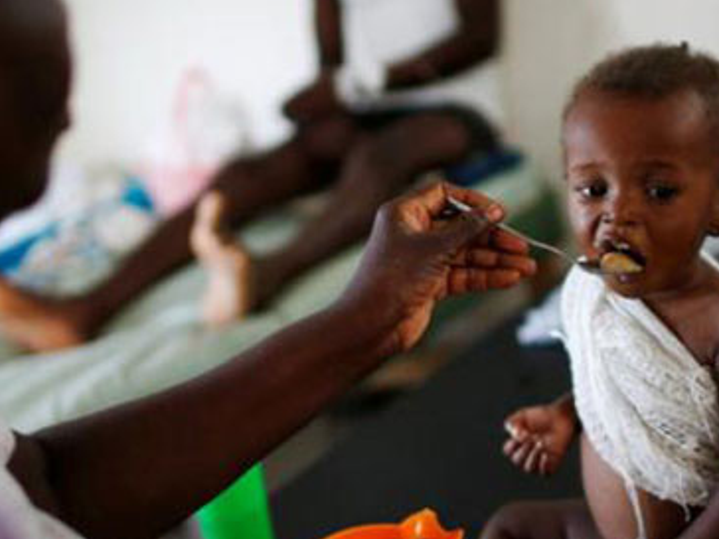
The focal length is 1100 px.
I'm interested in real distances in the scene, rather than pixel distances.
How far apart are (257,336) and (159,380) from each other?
8.4 inches

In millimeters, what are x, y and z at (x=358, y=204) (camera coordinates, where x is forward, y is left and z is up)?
(2331, 2, 139)

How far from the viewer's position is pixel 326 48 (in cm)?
292

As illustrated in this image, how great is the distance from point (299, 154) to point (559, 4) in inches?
28.8

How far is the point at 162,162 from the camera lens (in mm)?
3165

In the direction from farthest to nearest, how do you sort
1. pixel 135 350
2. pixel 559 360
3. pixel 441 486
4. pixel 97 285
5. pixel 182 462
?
1. pixel 97 285
2. pixel 135 350
3. pixel 559 360
4. pixel 441 486
5. pixel 182 462

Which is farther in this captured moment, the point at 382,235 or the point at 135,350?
the point at 135,350

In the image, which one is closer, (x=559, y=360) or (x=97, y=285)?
(x=559, y=360)

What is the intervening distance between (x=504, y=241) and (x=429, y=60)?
1.70 meters

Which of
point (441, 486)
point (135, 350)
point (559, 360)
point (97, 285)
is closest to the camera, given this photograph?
point (441, 486)

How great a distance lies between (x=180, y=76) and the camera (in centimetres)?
335

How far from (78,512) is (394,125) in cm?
179

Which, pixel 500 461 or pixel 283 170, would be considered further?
pixel 283 170

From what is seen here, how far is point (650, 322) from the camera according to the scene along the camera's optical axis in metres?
0.94

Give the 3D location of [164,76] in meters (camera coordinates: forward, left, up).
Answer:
(3.40, 0.61, 0.60)

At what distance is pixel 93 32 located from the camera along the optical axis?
11.4ft

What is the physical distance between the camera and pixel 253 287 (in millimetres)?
2133

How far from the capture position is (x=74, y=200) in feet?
10.5

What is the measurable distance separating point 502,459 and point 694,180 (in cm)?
48

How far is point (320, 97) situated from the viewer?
8.64 feet

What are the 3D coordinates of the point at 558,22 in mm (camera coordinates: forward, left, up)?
(2656, -483, 601)

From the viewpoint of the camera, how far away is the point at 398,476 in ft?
4.16

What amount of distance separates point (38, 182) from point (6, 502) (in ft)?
0.71
